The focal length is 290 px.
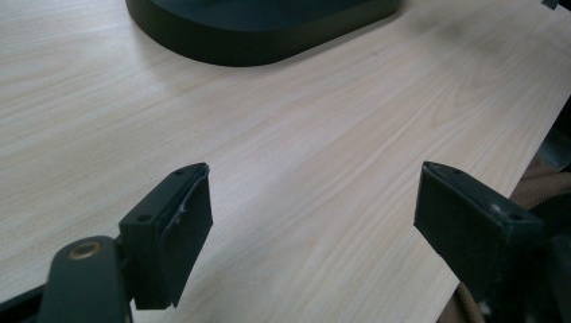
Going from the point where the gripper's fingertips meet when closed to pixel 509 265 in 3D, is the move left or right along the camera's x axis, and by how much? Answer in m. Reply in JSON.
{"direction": "right", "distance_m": 0.041}

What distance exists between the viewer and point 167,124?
0.17 meters

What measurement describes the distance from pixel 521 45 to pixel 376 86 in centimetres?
23.6

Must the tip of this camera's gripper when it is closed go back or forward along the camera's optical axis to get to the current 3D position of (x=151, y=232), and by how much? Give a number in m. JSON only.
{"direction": "back", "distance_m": 0.050}

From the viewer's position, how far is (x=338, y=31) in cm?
24.8

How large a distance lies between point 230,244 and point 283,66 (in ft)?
0.45

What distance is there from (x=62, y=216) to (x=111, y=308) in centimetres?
11.3

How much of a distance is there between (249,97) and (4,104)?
0.433 ft

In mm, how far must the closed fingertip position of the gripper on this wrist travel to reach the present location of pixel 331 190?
64

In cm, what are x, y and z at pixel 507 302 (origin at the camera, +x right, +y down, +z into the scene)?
(5.2, 3.3, 6.8)

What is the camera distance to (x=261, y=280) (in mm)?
139

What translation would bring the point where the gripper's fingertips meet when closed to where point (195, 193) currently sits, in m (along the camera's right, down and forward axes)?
(-0.035, 0.002, -0.029)

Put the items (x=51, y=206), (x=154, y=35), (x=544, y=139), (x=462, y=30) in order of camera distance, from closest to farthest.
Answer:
1. (x=51, y=206)
2. (x=154, y=35)
3. (x=544, y=139)
4. (x=462, y=30)

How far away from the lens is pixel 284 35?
0.665ft

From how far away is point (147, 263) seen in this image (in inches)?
2.57

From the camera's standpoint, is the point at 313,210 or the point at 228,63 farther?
the point at 228,63

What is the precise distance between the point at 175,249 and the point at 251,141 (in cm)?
11.1

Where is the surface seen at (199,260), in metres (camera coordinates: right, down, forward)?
(-0.040, 0.047, 0.138)

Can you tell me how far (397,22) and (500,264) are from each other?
0.29 m

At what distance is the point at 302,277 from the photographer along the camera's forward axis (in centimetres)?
14.5

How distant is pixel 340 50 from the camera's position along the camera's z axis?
0.809 feet

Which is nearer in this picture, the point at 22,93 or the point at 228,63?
the point at 22,93

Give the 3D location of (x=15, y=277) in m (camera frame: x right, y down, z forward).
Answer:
(-0.109, 0.047, 0.118)

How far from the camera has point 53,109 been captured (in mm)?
158

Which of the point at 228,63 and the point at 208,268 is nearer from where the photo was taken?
the point at 208,268

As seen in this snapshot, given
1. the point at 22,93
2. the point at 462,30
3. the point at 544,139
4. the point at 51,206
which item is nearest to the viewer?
the point at 51,206

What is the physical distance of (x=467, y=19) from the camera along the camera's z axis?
13.27 inches
